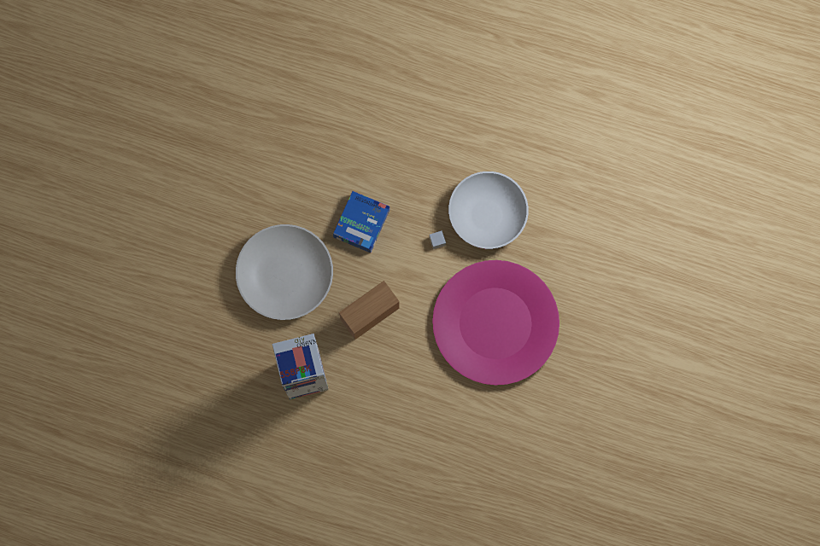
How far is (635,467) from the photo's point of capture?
2.582m

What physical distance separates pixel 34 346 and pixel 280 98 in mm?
610

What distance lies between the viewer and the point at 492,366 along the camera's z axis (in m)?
2.604

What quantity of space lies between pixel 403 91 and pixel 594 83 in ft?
1.124

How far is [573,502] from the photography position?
2.569 m

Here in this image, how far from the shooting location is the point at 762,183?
268.5 cm

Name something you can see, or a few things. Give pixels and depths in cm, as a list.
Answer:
- cube [437,240]: 263.3 cm

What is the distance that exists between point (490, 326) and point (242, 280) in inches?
17.15

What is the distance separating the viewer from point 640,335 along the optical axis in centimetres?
262.8

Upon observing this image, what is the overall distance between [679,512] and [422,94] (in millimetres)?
856

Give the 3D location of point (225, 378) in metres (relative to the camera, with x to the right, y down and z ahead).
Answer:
(-0.315, 0.181, 2.603)

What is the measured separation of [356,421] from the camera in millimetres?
2592

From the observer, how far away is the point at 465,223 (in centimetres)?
265.6

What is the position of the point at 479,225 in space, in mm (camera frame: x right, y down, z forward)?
(122, -83, 2659)

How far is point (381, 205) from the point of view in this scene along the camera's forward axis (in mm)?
2639
